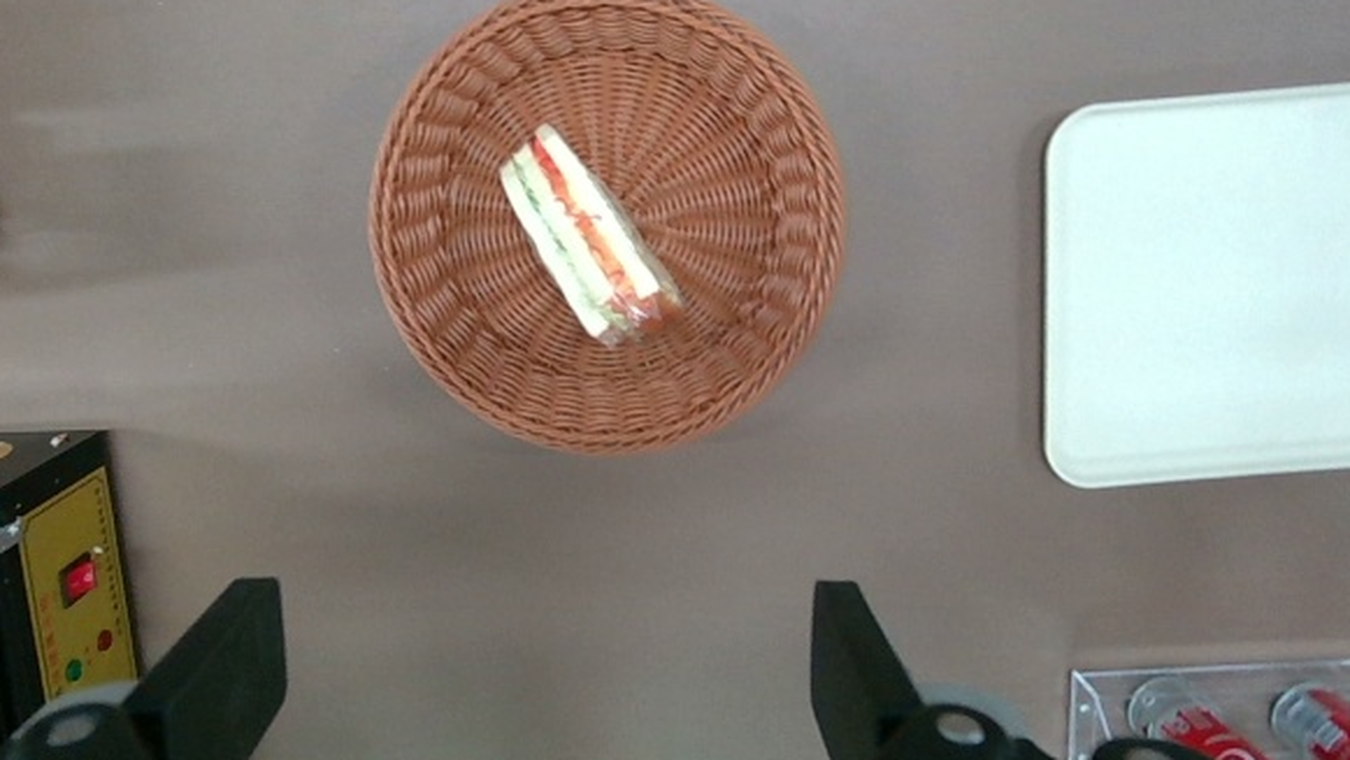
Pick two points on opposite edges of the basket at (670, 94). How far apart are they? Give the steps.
Real span ≈ 29.2 cm
Opposite edges: (370, 214), (842, 214)
Span in the image = 842 − 370 = 472 px
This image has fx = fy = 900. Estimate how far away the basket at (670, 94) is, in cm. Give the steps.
Distance from the camera = focal length × real span / span in the image = 900 × 29.2 / 472 = 55.7 cm
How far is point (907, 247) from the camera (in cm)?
61.5
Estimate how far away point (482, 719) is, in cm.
67.9
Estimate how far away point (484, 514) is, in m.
0.650
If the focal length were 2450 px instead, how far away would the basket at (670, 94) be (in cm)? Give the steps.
Distance from the camera = focal length × real span / span in the image = 2450 × 29.2 / 472 = 151.6 cm
